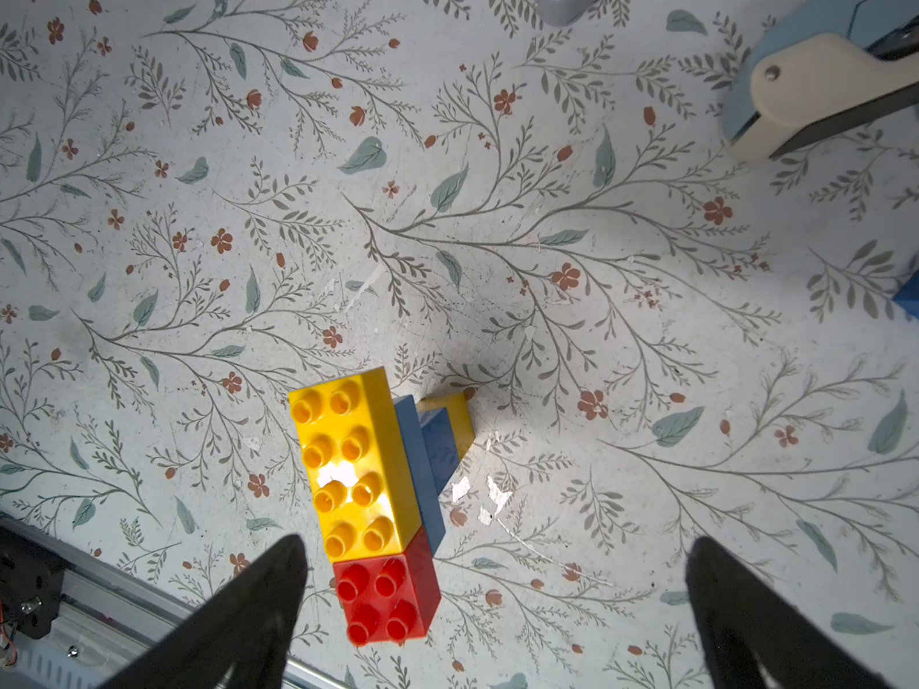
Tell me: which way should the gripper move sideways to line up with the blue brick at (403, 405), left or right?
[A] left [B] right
A
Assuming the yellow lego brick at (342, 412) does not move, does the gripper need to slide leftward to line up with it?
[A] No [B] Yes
B
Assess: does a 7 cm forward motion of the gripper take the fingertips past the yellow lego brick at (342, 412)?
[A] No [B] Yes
B
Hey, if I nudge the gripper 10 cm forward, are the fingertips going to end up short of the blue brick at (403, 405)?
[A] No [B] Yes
A
